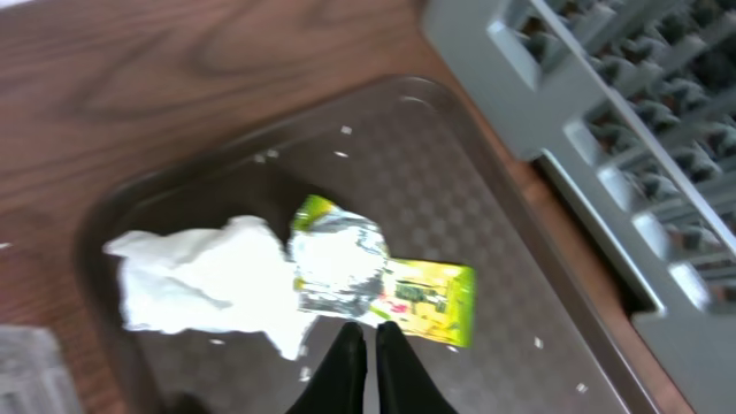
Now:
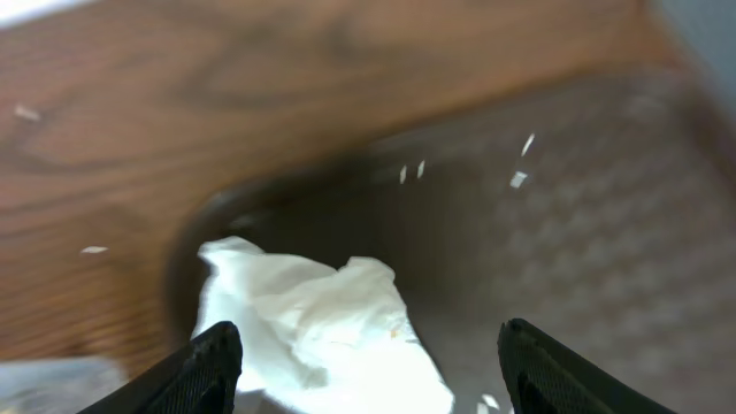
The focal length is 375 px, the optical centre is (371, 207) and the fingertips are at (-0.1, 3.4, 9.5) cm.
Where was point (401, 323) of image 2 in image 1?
[277, 252]
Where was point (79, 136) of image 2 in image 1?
out of view
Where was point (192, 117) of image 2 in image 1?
[80, 129]
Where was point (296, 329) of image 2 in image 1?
[201, 278]
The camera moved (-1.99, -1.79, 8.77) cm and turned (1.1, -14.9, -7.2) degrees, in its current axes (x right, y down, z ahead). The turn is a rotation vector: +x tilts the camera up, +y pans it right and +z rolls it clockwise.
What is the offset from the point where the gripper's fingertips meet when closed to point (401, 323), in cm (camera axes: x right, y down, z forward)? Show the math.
In image 1: (277, 252)
Lens distortion: small
Corrected for the turn = (277, 252) rotated by (-1.1, 14.9, 7.2) degrees = (371, 252)
Disparity in y = 252 − 323 = -71 px
Pixels from centre = 252 − 207 = 45 px
Depth = (focal length × move down − pixels from centre × move ahead) / disparity = (375 × (-1.79) − 45 × 8.77) / (-71) = (-671.25 − 394.65) / (-71) = -1065.9 / (-71) = 15.0 cm
Right of the camera = (x − centre x) × depth / focal length = (401 − 371) × 15.0 / 375 = 1.2 cm
Down from the camera = (y − centre y) × depth / focal length = (323 − 207) × 15.0 / 375 = 4.6 cm
From the fingertips = (right, down, depth) − fingertips = (1.2, 4.6, 15.0) − (-0.1, 3.4, 9.5) = (1.3, 1.2, 5.5) cm
Between the fingers? no
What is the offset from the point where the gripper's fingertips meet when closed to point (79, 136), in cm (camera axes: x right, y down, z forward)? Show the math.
In image 1: out of view, so can't triangulate
Estimated depth ≈ 21.1 cm
Right of the camera ≈ -16.6 cm
Down from the camera ≈ -4.1 cm
From the fingertips = (right, down, depth) − fingertips = (-16.6, -4.1, 21.1) − (-0.1, 3.4, 9.5) = (-16.5, -7.5, 11.6) cm
Between the fingers? no
